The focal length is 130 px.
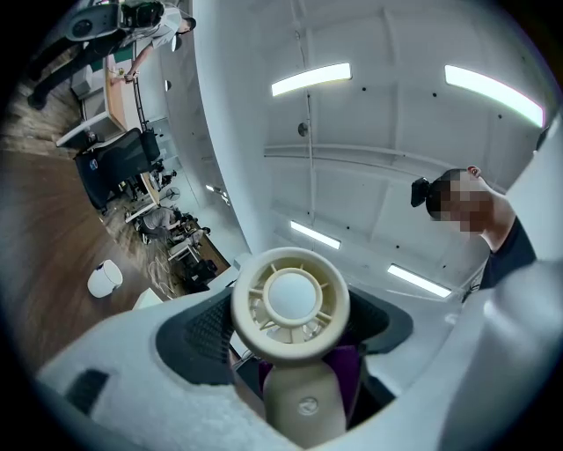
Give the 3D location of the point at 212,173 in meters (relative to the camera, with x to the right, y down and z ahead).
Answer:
(-3.175, -2.126, 5.106)

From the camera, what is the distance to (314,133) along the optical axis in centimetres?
236.0

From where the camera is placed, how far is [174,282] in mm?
2377

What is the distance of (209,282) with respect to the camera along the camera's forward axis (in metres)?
3.44

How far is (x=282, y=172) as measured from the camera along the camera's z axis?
329.1cm

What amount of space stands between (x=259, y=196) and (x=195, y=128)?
4244mm

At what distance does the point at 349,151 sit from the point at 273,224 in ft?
10.28

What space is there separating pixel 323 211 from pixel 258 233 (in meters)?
2.09

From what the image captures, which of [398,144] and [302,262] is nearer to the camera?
[302,262]

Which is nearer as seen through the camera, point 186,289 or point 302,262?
point 302,262

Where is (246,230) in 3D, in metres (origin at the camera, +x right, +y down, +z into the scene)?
(-1.123, 0.228, 3.692)

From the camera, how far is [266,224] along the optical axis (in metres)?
4.20

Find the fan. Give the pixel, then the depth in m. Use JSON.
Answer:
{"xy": [290, 304], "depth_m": 0.068}

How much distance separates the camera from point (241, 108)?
91.94 inches

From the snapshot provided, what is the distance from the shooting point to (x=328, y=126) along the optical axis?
6.904ft

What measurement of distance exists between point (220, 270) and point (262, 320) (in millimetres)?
4500

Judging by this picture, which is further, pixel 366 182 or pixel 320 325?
pixel 366 182

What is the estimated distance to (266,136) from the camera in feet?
10.15
